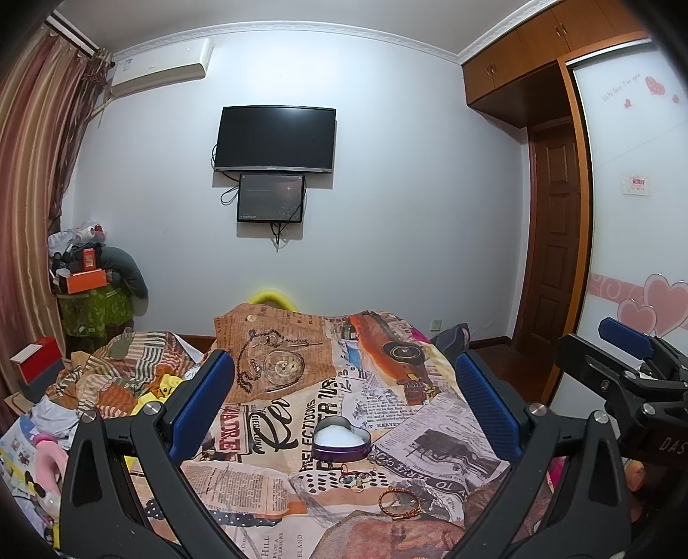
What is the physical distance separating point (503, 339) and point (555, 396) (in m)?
1.192

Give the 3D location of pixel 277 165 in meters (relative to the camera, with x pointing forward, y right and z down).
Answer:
(1.418, -0.397, -0.654)

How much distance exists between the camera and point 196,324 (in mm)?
1559

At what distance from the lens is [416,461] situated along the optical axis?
1.134 ft

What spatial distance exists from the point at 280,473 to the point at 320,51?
217.2 cm

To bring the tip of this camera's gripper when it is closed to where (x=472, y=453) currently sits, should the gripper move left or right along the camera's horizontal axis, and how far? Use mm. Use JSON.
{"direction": "right", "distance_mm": 217}

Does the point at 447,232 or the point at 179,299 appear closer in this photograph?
the point at 179,299

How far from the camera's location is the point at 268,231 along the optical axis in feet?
5.115

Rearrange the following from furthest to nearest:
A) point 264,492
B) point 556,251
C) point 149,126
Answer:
point 556,251, point 149,126, point 264,492

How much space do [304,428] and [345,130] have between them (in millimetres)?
1650

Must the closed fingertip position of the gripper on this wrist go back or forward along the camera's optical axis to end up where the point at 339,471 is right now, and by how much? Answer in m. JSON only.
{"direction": "forward", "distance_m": 0.194}

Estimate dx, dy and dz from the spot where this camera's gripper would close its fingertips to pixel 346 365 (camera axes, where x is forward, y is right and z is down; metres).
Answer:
(0.616, 0.004, 0.224)

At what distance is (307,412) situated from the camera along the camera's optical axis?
19.12 inches

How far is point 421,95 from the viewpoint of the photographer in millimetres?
1560

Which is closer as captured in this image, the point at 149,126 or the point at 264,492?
the point at 264,492

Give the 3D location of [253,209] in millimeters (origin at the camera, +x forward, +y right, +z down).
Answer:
(1441, -529, -392)

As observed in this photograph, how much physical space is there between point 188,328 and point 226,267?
1.719 ft

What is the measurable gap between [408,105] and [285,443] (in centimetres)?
200.1

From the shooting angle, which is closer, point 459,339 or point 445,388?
point 445,388

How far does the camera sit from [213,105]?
1.312 metres

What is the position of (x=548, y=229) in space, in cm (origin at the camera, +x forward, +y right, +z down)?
(163.5, 163.9, -37.9)

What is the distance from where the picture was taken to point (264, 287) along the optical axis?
1.618 meters

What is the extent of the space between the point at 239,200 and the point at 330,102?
2.877 feet

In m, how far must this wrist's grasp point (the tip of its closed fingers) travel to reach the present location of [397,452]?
0.368

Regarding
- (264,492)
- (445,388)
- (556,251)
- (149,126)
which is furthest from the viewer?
(556,251)

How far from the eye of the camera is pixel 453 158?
169.8cm

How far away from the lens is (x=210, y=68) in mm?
1234
